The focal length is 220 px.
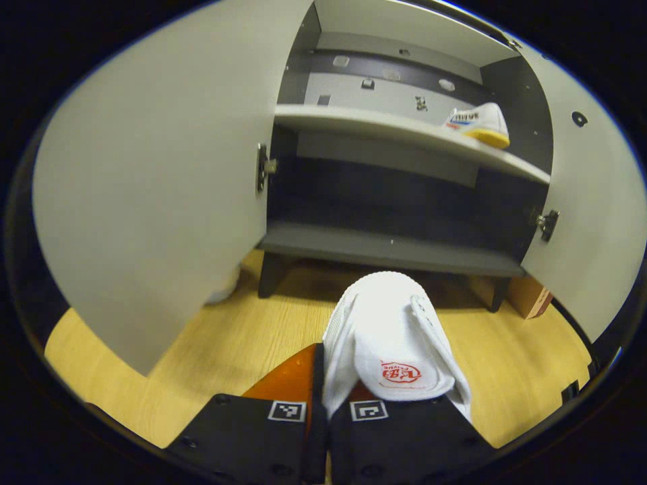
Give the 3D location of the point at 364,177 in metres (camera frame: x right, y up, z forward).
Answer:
(0.095, 0.174, 0.479)

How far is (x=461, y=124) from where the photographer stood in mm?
239

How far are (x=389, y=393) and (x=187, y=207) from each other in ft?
0.570

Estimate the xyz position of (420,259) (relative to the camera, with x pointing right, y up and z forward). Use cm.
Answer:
(13.8, -2.7, 28.3)

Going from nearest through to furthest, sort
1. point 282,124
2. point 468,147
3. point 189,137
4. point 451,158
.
1. point 189,137
2. point 468,147
3. point 282,124
4. point 451,158

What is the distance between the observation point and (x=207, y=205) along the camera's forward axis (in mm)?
154

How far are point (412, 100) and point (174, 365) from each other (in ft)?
2.442

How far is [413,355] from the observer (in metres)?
0.107

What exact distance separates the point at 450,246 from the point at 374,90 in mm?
444

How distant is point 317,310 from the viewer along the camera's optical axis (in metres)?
0.317

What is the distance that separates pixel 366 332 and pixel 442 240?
29.5cm

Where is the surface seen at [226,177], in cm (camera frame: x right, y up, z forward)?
(-8.7, 6.6, 17.1)

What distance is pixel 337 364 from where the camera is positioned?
0.340 feet

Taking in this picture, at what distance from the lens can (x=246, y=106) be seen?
0.158 meters

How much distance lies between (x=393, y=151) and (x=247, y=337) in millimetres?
500

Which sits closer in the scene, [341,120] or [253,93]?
[253,93]

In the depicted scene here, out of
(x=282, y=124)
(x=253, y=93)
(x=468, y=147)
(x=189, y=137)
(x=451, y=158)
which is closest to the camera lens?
(x=189, y=137)

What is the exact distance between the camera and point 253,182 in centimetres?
23.2

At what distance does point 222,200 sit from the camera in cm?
17.6

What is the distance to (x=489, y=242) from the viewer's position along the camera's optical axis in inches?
14.17

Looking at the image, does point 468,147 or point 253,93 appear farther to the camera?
point 468,147

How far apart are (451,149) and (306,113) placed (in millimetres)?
244

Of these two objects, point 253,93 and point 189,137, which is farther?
point 253,93
